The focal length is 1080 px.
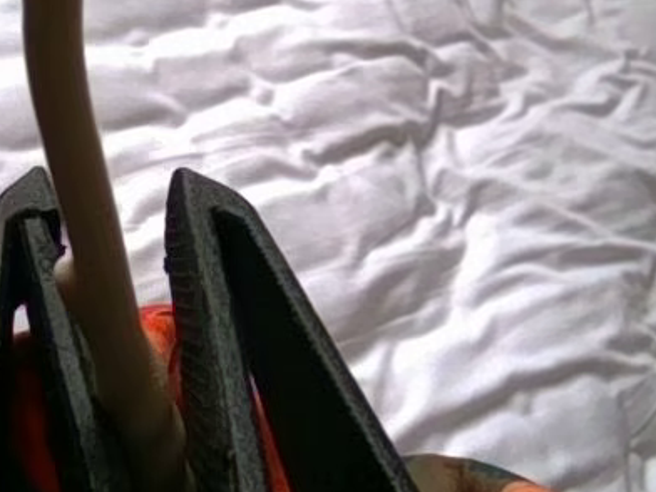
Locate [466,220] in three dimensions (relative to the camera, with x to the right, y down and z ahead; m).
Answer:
(0.084, -0.017, 0.751)

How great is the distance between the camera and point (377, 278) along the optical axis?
693 millimetres

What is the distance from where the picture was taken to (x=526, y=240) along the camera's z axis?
76.1 centimetres

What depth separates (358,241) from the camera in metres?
0.701

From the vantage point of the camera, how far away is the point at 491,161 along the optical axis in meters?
0.786

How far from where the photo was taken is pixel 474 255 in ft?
2.418

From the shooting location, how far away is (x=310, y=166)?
711 millimetres

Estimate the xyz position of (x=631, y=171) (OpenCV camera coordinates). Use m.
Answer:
(0.204, -0.052, 0.838)

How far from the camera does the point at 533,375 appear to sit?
2.314ft

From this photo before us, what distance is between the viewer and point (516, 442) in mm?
675

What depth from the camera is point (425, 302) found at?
70.1 cm
